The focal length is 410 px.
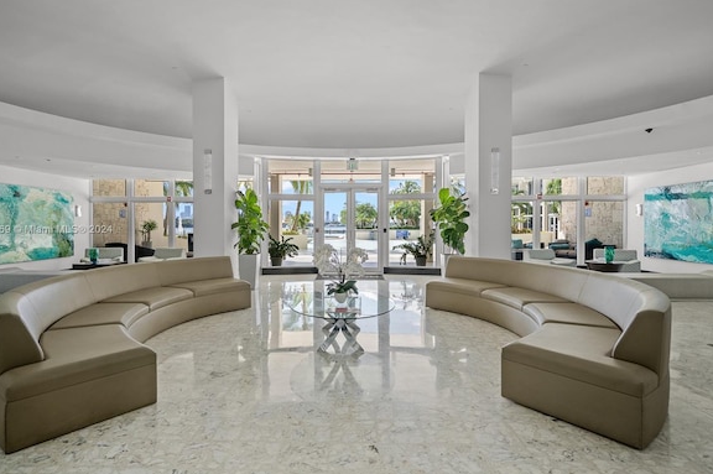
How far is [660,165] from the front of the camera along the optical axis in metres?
9.97

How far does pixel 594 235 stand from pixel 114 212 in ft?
48.7

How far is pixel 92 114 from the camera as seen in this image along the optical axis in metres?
8.34

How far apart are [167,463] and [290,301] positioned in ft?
8.93

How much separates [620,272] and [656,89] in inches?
139

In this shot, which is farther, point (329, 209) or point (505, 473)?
point (329, 209)

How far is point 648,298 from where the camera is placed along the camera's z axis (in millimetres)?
2990

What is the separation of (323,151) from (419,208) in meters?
3.20

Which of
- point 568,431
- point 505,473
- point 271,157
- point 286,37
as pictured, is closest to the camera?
point 505,473

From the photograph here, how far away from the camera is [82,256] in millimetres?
12587

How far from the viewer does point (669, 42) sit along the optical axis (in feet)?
17.6

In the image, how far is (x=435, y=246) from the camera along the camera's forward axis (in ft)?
38.6

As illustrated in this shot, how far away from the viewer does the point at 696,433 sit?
106 inches

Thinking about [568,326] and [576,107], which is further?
[576,107]

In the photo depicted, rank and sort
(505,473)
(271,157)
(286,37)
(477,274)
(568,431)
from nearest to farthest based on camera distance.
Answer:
(505,473)
(568,431)
(286,37)
(477,274)
(271,157)

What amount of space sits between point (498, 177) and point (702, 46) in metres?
3.02

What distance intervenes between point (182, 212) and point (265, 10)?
9.50 metres

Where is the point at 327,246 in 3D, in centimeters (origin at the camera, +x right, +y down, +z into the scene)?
(-33, 11, 463)

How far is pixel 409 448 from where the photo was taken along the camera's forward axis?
8.10 ft

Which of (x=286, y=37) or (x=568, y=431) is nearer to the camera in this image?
(x=568, y=431)

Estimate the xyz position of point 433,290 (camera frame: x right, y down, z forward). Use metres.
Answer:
(1.17, 0.80, 6.23)

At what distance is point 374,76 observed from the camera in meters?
6.52

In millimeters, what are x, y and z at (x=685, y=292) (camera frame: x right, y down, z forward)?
(5438, 920, 6897)
